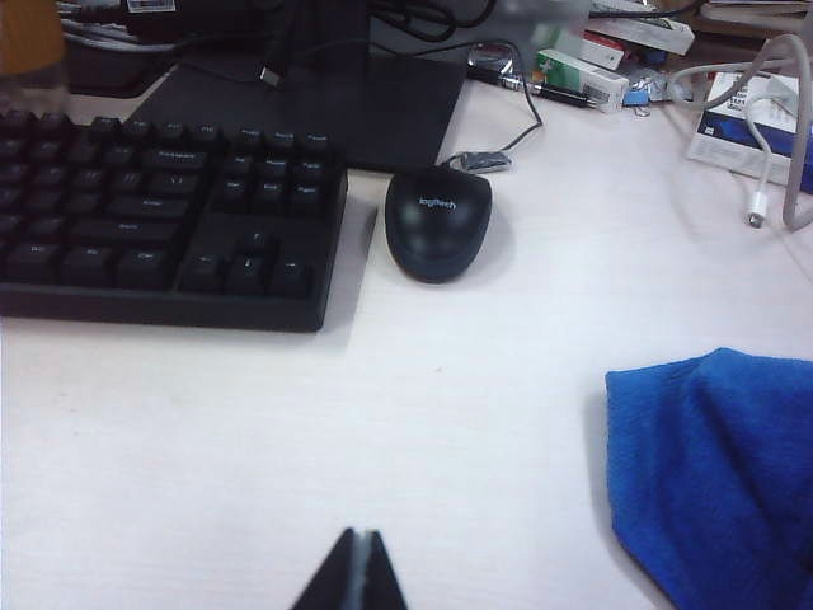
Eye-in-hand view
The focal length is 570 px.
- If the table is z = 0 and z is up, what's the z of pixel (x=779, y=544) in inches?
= 0.6
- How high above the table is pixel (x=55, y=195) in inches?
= 1.4
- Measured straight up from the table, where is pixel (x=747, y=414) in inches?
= 1.5
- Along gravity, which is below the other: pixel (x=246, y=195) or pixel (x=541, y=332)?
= pixel (x=541, y=332)
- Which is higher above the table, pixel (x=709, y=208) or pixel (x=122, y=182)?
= pixel (x=122, y=182)
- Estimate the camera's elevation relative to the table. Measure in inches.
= 7.8
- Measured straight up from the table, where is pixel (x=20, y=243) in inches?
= 1.2
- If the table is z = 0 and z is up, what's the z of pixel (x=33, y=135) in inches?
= 1.6
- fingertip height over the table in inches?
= 4.2
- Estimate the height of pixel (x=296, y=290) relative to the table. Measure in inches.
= 1.0
